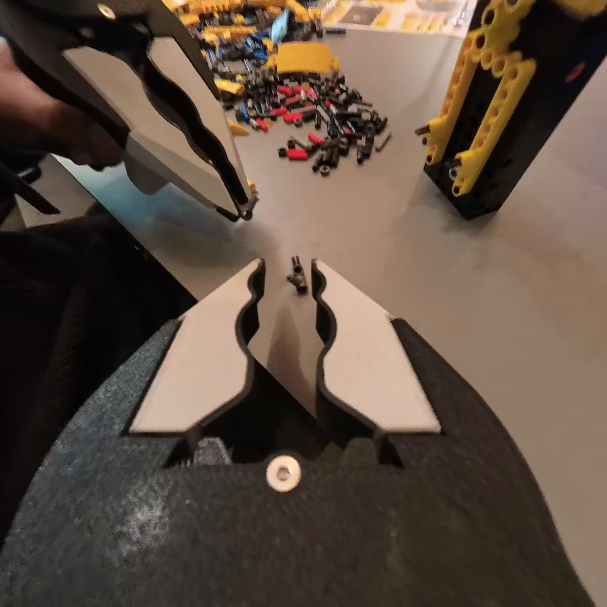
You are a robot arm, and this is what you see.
Q1. How far apart are the surface at x=527, y=433 and the surface at x=258, y=227 in real space, point to point? Measure in centimeters. Tell me briefly.
A1. Around 19.2 centimeters, point to point.

Q2. Compute the depth of the surface at x=443, y=189 in camera coordinates. Measure in centimeters. Tell me briefly.
A2. I'd say 20.5 centimeters.

Q3. I want to know how far the surface at x=258, y=227 is from the camera. Measure in centimeters. Tell me briefly.
A3. Depth: 21.0 centimeters.

Q4. How far is the surface at x=527, y=433 from me, looking through this camera? Measure in centimeters. Tell me briefly.
A4. It's about 14.3 centimeters away.

Q5. Is the surface at x=4, y=161 less than 50 centimeters from the camera? True or false?
A5. true

Q6. Which is nearer to the camera, would you say: the surface at x=486, y=41 or the surface at x=574, y=290? Tell me briefly.
A6. I'd say the surface at x=486, y=41.

Q7. Need depth of the surface at x=119, y=598 from the camera. Measure in centimeters. Tell me briefly.
A7. 4.0 centimeters.

